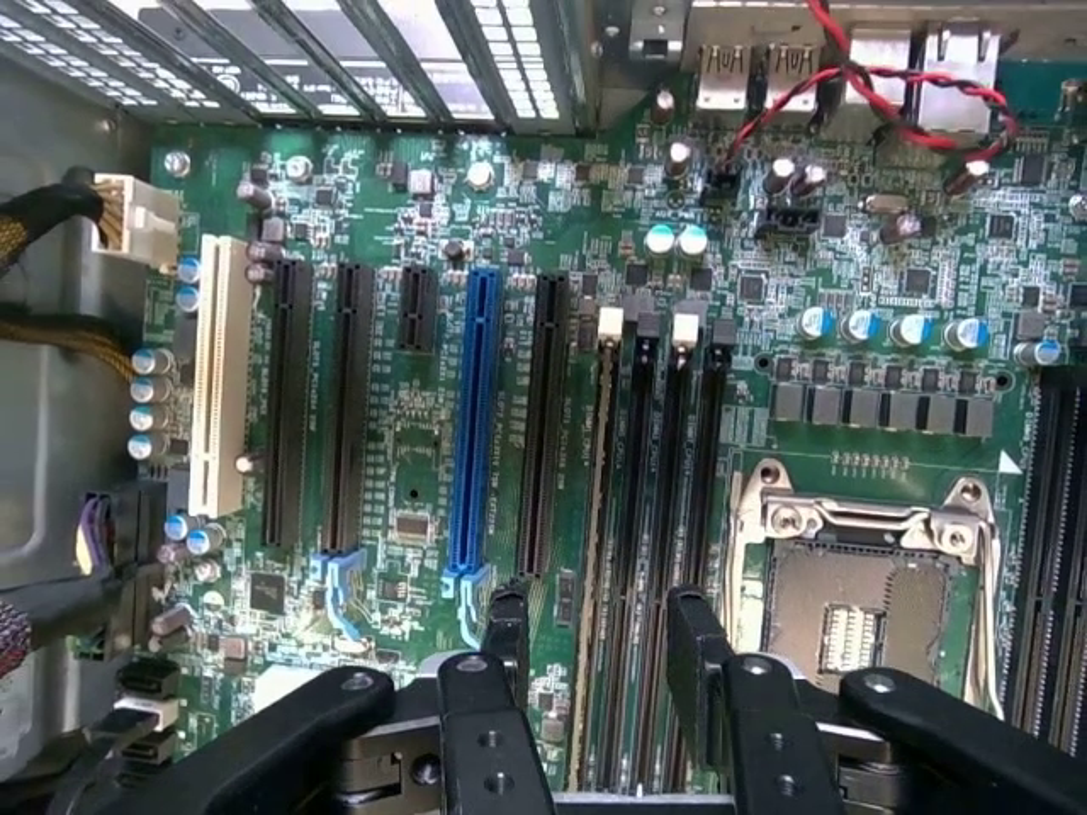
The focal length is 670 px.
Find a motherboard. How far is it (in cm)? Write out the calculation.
Pixel: (595, 372)
Endpoints: (145, 404), (1030, 465)
Apparent size = √((1030 - 145)² + (465 - 404)²) = 887 px
Real size ≈ 26.9 cm
Distance from the camera = focal length × real size / apparent size = 670 × 26.9 / 887 = 20.3 cm
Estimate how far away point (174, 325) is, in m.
0.217
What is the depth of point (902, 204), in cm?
18.7
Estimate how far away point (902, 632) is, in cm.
19.2
